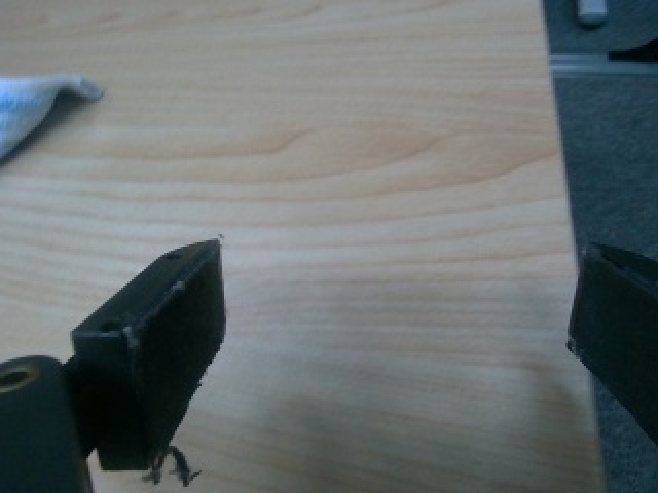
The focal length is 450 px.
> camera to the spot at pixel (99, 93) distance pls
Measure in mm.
The depth is 212 mm.
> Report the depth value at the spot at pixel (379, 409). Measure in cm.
The camera is 11.0 cm from the spot at pixel (379, 409).
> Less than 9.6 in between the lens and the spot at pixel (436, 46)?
Yes.
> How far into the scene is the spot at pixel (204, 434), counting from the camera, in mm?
About 113 mm from the camera.
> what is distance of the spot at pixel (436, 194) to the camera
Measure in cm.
14.6 cm, roughly.
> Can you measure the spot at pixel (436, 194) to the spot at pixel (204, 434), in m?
Roughly 0.098 m.
